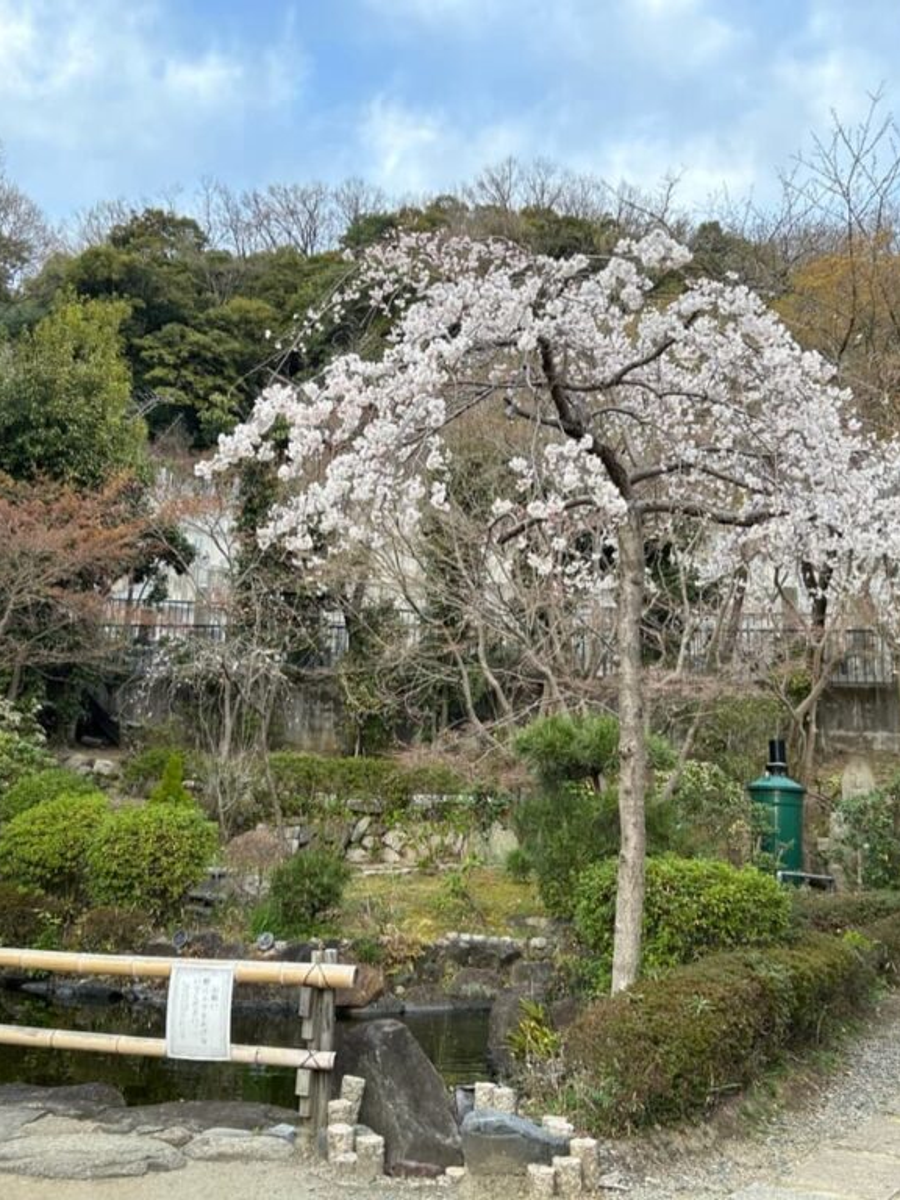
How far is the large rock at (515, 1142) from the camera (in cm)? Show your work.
Edge pixels: (461, 1142), (568, 1142)
Real span ≈ 38.5 cm
Span in the image = 568 - 461 = 107 px
Focal length ≈ 1020 px
Depth = focal length × real span / span in the image = 1020 × 38.5 / 107 = 367.0 cm
